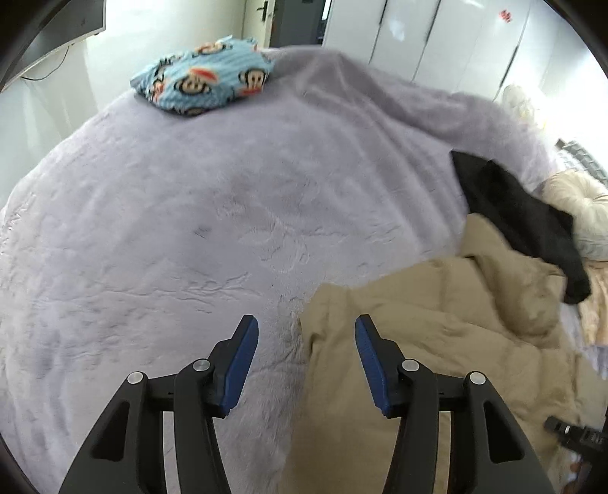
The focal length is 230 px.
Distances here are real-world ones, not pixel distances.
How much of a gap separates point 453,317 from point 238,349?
17.4cm

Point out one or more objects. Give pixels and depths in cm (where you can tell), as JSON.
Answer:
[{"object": "folded blue cartoon-print cloth", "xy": [201, 78], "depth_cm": 29.9}, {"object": "black garment", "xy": [521, 224]}, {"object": "bed", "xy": [171, 228], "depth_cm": 19.6}]

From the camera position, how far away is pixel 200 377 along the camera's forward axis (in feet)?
0.22

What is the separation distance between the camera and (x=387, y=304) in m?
0.17

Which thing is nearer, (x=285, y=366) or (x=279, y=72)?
(x=285, y=366)

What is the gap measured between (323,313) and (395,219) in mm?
175

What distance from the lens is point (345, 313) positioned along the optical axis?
0.15 meters

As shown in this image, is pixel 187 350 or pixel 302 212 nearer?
pixel 187 350

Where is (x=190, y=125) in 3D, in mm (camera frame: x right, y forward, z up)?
(-198, 318, 229)

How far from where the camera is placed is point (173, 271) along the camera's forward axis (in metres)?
0.17

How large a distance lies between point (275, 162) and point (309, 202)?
78mm

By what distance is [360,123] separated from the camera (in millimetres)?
393

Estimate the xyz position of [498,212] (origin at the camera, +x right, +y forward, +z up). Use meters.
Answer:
(0.334, 0.301, 0.082)

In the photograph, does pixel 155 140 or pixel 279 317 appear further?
pixel 155 140

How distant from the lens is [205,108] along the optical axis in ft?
1.16

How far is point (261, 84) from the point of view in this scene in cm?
37.4

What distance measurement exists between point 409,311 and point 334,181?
0.18 m

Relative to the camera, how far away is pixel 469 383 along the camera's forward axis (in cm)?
6.0
